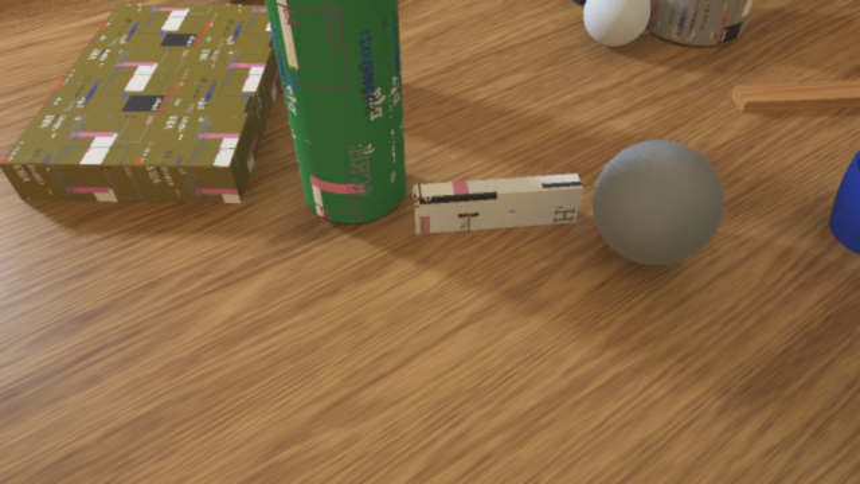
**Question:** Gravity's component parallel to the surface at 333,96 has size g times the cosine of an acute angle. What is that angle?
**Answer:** 0°

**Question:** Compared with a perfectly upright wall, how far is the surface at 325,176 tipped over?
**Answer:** 0°

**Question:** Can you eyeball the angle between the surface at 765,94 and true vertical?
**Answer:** 88°

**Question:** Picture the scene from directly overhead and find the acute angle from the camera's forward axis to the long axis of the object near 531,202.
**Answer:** 85°

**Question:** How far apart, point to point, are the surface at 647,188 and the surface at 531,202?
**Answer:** 0.059 metres

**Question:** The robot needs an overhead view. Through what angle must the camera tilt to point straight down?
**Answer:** 43°

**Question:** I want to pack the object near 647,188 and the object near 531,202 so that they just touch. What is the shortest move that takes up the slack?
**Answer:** 0.005 metres

